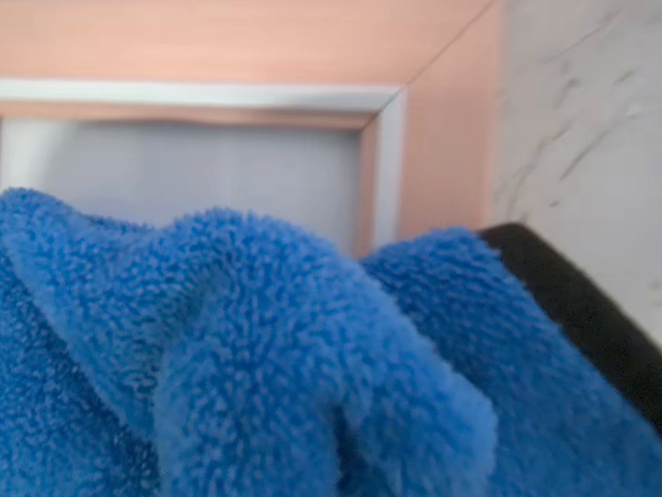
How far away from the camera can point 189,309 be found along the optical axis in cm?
7.6

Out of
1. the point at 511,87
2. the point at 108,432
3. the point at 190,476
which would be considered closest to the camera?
the point at 190,476

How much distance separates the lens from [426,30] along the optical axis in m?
0.10

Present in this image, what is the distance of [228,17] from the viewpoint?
10.0cm

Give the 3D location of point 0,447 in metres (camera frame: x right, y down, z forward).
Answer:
(-0.072, 0.041, 0.091)

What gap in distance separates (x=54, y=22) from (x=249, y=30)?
48mm

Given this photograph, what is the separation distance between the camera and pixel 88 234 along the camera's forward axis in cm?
8.5

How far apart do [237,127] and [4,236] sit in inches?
2.31

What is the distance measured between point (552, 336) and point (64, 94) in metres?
0.11

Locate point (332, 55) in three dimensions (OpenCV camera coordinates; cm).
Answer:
(0.0, -4.0, 10.2)

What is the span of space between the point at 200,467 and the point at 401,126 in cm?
7.5

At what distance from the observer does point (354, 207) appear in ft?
0.38

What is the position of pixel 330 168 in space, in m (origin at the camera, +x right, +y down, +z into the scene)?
(-0.001, -0.019, 0.115)

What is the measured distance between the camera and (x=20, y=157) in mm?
112

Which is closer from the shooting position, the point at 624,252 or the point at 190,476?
the point at 190,476

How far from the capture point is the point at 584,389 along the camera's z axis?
9.4 cm

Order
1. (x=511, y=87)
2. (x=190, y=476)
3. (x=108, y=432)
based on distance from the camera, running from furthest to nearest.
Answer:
(x=511, y=87)
(x=108, y=432)
(x=190, y=476)

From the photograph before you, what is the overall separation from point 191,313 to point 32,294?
0.124ft

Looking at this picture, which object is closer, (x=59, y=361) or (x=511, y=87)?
(x=59, y=361)

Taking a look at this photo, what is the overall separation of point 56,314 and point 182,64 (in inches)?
2.30

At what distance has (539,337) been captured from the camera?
9.3 cm

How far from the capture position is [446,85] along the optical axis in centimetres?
10.6
